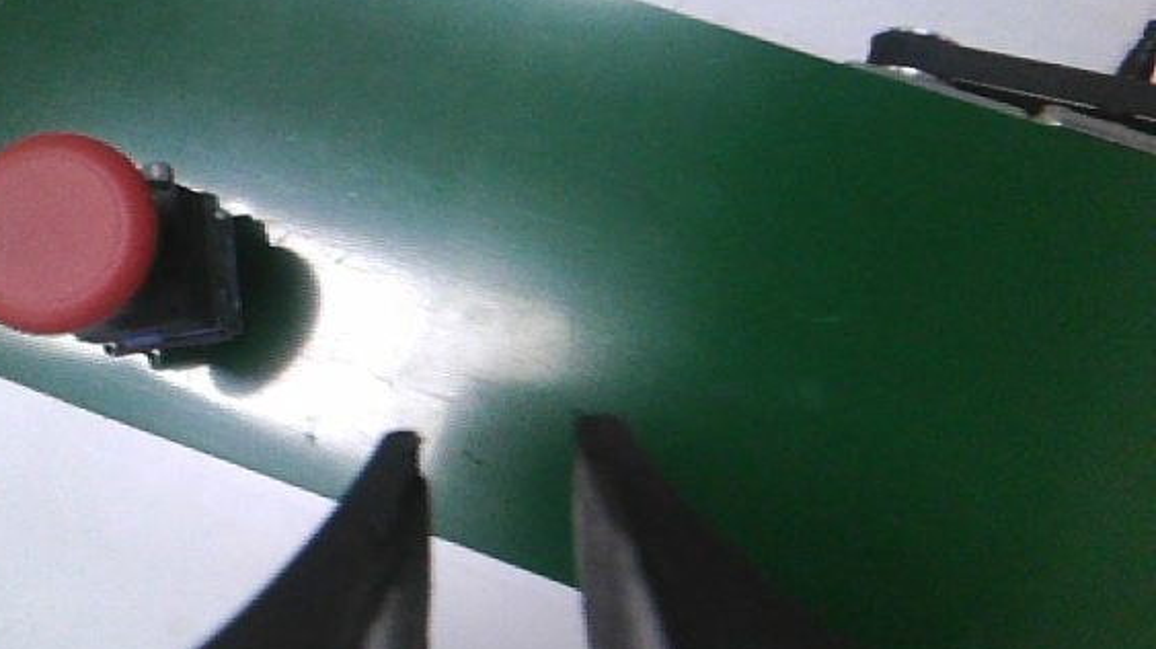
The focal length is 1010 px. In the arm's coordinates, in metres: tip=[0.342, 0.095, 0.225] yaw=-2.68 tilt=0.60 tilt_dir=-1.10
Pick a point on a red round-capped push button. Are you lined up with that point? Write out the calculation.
Red round-capped push button: at (54, 220)
Spot straight below the gripper: (520, 486)
Gap right in the image ≈ -0.083 m
Gap up in the image ≈ 0.049 m
Image right, in the arm's axes = (cos(yaw), sin(yaw)) = (cos(-2.68), sin(-2.68)) = (-0.895, -0.445)
Image up, in the arm's axes = (-sin(yaw), cos(yaw)) = (0.445, -0.895)
Move = gap right * image right + gap up * image up = -0.083 * (-0.895, -0.445) + 0.049 * (0.445, -0.895) = (0.096, -0.007) m
Goal = tip + move = (0.342, 0.095) + (0.096, -0.007) = (0.438, 0.088) m
Length of the move = sqrt(0.096^2 + (-0.007)^2) = 0.096 m
Lined up (within 0.02 m)? 0.096 >= 0.02, so no
